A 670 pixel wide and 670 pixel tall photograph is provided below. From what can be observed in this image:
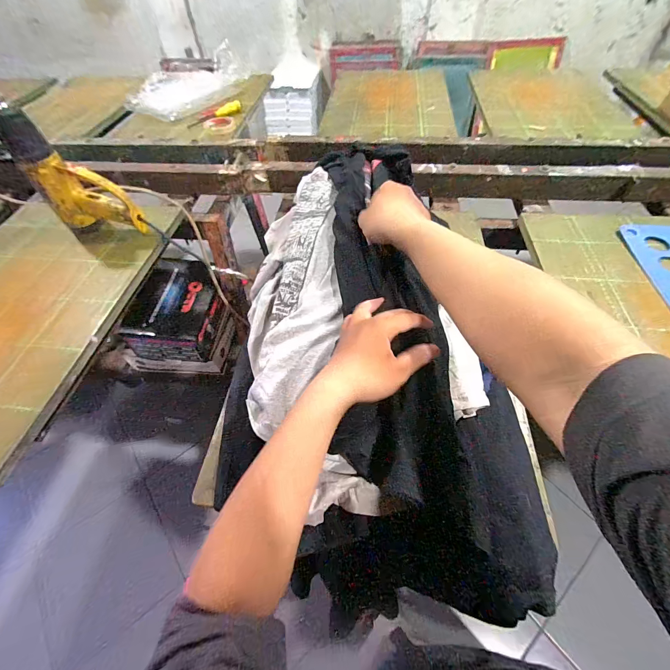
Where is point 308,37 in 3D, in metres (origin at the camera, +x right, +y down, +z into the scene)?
(-0.171, -1.958, 2.076)

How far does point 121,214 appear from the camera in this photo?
622mm

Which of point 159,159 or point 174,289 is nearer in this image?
point 159,159

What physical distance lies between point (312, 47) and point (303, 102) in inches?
14.51

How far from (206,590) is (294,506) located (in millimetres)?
75

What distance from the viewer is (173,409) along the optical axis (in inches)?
53.34

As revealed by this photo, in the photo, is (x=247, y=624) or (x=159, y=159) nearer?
(x=247, y=624)

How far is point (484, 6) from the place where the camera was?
1904mm

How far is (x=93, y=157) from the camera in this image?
82.8 cm

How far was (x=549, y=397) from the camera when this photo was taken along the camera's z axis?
20.3cm

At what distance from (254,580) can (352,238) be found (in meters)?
0.352

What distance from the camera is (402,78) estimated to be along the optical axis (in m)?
1.078

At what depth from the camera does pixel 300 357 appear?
14.18 inches

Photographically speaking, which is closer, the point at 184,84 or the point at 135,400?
the point at 184,84

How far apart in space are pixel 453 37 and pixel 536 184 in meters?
2.070

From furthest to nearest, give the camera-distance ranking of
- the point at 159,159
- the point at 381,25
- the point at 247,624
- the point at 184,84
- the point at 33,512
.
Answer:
the point at 381,25
the point at 33,512
the point at 184,84
the point at 159,159
the point at 247,624

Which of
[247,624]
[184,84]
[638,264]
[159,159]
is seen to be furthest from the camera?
[184,84]

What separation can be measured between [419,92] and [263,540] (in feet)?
4.149

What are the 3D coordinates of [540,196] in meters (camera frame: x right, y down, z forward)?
(0.453, -0.306, 0.698)

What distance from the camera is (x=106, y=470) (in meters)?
1.242

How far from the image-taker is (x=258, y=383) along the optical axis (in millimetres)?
351

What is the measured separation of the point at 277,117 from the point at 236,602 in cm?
265.2

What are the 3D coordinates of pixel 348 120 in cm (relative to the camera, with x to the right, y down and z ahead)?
(4.2, -64.6, 95.3)
